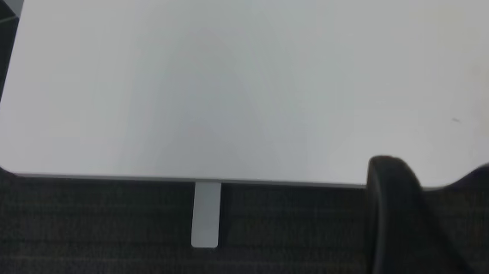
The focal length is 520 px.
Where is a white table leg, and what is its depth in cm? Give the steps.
Pixel: (205, 227)
Edges: (193, 214), (219, 216)
Apparent span = √((219 - 193)² + (216 - 214)²) = 26 px
True span ≈ 6.3 cm
Distance from the camera = focal length × true span / apparent span = 520 × 6.3 / 26 = 126.0 cm
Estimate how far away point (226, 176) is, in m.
0.472
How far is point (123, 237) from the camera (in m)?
1.297
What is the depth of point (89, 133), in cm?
49.0
